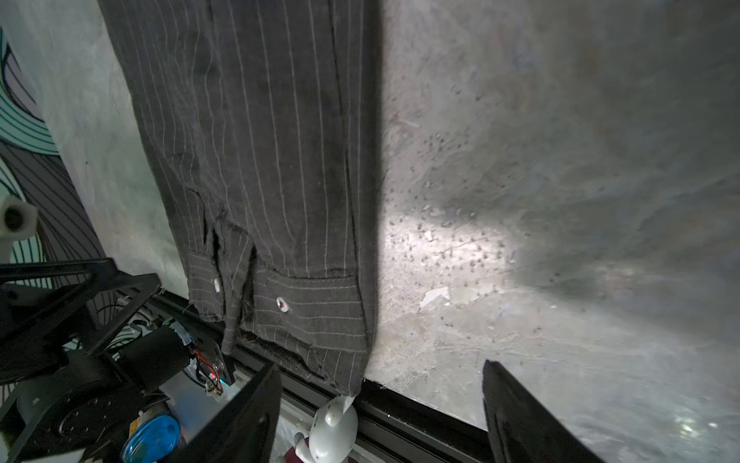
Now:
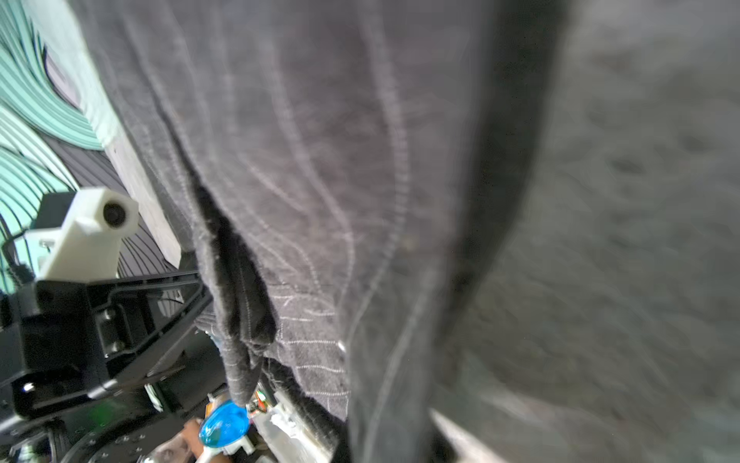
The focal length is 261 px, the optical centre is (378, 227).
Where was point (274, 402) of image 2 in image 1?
[233, 379]
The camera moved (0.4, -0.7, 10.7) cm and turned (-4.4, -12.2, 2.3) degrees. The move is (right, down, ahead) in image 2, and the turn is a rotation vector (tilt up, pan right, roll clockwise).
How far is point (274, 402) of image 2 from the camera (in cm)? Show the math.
In image 1: (233, 379)
Lens distortion: small, but non-square pixels can throw off triangulation
Depth: about 25.6 cm
